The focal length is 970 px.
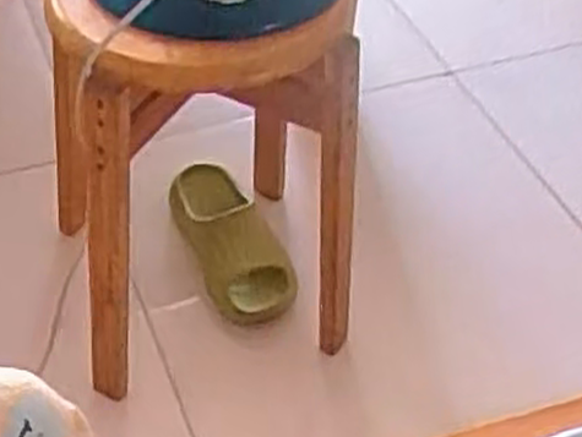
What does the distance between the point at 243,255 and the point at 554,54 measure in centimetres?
81.5

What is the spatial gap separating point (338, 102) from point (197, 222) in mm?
334

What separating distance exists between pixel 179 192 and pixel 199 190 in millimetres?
27

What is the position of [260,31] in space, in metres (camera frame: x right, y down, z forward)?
(-0.029, -0.172, 0.895)

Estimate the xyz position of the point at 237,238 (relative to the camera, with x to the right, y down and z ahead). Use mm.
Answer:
(-68, 24, 1197)

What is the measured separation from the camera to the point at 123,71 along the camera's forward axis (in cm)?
85.4

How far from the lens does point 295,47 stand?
2.902ft

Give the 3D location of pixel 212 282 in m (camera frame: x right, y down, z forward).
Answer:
(-0.102, 0.082, 1.243)

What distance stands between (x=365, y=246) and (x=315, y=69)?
0.919 meters

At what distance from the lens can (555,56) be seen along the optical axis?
68.69 inches

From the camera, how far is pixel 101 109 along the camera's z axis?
85.8cm

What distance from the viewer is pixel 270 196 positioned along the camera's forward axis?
4.714 ft

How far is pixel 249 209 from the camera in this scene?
1.260m

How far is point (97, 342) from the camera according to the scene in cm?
106.6

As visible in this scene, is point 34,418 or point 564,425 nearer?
point 34,418

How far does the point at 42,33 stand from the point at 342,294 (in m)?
0.941

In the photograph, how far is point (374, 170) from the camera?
171.5cm

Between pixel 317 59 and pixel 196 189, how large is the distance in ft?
1.589

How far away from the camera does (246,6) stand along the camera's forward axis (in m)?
0.913
